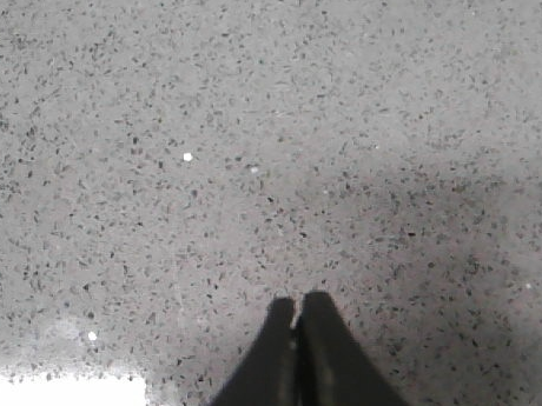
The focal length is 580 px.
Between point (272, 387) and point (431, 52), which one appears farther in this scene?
point (431, 52)

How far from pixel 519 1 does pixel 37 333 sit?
0.814 ft

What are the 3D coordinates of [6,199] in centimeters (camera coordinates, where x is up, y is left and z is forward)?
(0.2, 10.5, 23.8)

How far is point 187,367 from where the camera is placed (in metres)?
0.23

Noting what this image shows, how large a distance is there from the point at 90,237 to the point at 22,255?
0.085 ft

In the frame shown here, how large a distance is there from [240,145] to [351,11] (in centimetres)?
8.0

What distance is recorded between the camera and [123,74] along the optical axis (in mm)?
248

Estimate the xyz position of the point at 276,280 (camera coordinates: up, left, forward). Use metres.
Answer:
(-0.031, -0.002, 0.234)

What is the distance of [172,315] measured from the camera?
0.23 meters

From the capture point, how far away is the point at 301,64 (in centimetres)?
25.1

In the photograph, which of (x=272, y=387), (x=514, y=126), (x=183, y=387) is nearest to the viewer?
(x=272, y=387)

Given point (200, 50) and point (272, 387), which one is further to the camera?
point (200, 50)

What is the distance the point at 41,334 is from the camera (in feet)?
0.75

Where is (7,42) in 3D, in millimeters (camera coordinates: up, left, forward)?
(68, 111, 250)

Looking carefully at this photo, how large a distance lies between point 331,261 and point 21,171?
0.13 meters

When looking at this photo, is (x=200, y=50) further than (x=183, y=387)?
Yes

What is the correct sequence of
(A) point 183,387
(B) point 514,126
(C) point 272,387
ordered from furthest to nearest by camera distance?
(B) point 514,126
(A) point 183,387
(C) point 272,387

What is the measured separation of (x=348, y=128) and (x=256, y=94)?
42mm

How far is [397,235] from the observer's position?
0.781 feet

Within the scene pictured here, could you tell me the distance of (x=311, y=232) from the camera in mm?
238

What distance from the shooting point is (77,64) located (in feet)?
0.82

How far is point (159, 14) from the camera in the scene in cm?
25.4

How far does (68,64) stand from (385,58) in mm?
136
